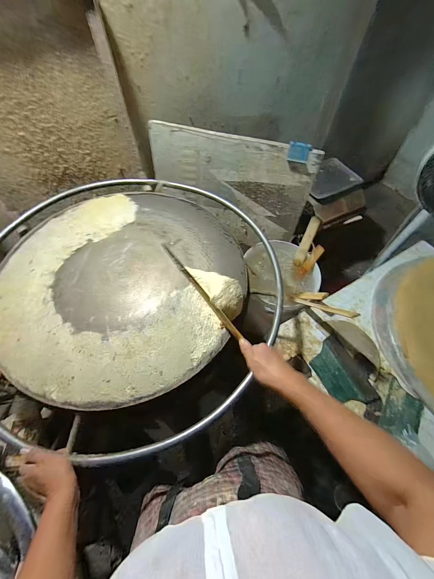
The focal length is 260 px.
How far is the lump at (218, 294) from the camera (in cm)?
61.4
